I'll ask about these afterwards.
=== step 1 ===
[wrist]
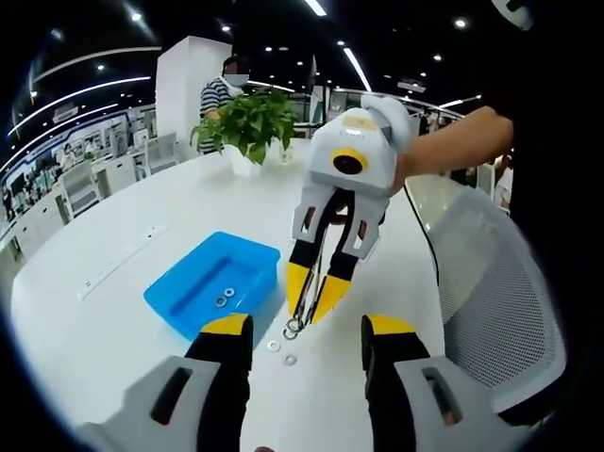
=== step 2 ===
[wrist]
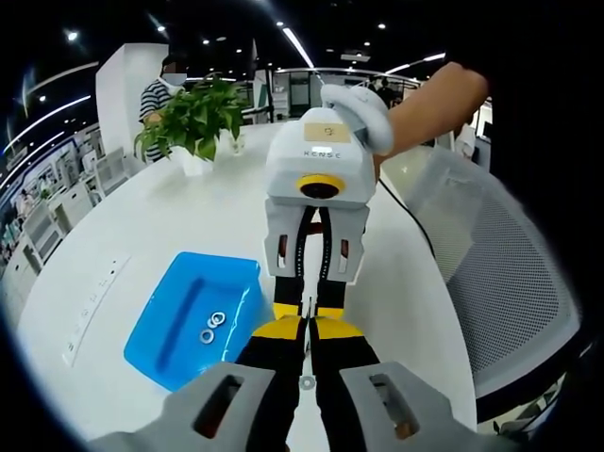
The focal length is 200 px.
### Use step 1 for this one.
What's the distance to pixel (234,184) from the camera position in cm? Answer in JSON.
{"answer_cm": 64.7}

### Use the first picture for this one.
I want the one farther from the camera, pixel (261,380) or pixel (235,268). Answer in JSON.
{"answer": "pixel (235,268)"}

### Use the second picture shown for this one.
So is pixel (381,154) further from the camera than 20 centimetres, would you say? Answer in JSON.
{"answer": false}

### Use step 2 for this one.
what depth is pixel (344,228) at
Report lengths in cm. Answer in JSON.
{"answer_cm": 15.7}

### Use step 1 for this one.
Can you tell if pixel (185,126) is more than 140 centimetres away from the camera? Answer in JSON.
{"answer": true}

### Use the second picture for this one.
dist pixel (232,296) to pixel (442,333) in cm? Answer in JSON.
{"answer_cm": 27.4}

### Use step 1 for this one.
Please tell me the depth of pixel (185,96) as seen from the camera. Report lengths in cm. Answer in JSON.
{"answer_cm": 207.9}

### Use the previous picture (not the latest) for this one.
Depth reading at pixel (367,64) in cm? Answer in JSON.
{"answer_cm": 346.5}

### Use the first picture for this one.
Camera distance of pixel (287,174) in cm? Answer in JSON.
{"answer_cm": 74.5}

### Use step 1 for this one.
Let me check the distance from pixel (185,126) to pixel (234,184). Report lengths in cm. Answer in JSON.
{"answer_cm": 265.6}

